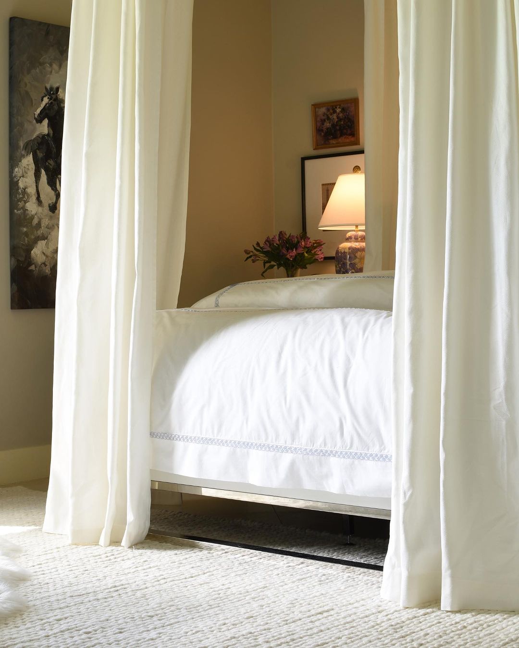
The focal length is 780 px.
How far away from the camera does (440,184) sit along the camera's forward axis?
193 cm

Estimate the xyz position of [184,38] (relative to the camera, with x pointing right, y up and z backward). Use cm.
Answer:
(-28, 105, -289)

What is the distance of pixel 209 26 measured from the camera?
4609 millimetres

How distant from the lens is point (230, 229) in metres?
4.75

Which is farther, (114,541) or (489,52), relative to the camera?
(114,541)

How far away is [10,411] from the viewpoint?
144 inches

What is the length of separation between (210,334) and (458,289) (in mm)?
962

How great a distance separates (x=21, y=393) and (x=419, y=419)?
2353 millimetres

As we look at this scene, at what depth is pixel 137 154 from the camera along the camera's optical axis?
249cm

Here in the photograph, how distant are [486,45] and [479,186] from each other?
335 mm

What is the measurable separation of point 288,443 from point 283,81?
3.33m

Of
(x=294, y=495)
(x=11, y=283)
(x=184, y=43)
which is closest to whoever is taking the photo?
(x=294, y=495)

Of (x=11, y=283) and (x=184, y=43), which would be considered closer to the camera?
(x=184, y=43)

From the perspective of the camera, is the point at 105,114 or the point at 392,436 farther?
the point at 105,114

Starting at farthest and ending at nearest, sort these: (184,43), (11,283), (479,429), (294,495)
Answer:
(11,283) → (184,43) → (294,495) → (479,429)

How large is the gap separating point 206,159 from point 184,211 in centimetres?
171

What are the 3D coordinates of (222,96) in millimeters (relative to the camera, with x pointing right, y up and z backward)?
(-221, 1368, -4707)

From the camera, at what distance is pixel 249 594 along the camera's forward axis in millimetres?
2002

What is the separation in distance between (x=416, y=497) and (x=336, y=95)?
3373mm

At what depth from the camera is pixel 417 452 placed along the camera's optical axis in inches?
74.7

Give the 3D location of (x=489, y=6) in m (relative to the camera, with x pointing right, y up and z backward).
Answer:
(0.55, 0.76, -1.86)

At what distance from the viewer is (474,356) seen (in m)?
1.87

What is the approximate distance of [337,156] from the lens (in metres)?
4.72
